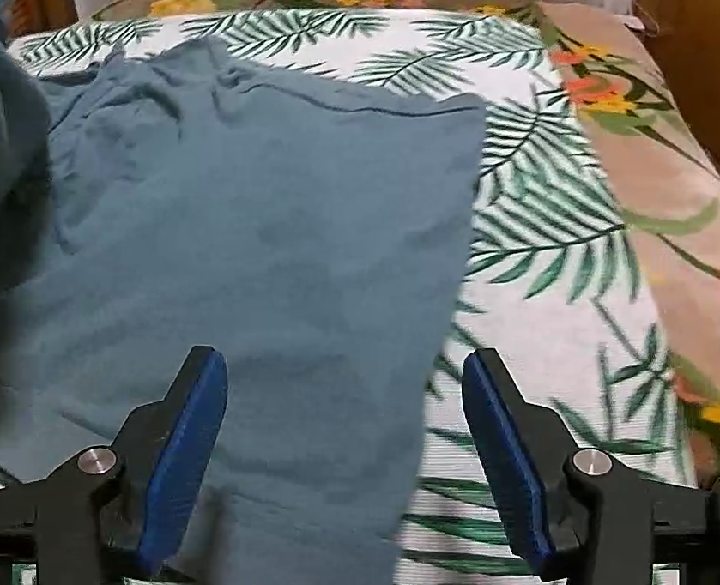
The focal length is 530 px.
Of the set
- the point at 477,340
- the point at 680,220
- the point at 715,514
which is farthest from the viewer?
the point at 680,220

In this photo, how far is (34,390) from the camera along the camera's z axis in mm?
159

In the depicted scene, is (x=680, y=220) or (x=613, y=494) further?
(x=680, y=220)

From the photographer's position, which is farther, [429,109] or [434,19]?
[434,19]

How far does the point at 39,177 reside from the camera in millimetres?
214

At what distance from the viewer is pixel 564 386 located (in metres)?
0.15

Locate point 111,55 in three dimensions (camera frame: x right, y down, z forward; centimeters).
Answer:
(-17.0, -15.9, 32.4)

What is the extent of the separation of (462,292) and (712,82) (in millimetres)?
1672

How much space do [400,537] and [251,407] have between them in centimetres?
5.8

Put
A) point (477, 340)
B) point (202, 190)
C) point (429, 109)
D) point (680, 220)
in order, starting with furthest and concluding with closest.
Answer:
point (680, 220)
point (429, 109)
point (202, 190)
point (477, 340)

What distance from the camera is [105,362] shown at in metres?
0.17

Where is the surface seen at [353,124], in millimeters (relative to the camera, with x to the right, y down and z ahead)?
(-3, -80, 255)

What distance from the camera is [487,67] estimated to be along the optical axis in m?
0.30

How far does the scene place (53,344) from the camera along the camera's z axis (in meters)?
0.17

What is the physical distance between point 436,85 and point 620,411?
21.1cm

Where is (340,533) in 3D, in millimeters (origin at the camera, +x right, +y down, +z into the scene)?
(-5, 63, 133)

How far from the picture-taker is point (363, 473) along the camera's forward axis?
0.14 meters

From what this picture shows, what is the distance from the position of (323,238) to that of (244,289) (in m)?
0.04

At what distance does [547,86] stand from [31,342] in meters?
0.29

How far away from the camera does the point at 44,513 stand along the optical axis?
0.218 feet

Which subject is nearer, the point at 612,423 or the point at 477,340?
the point at 612,423

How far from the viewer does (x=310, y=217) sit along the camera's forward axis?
212mm

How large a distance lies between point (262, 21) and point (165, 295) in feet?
0.86
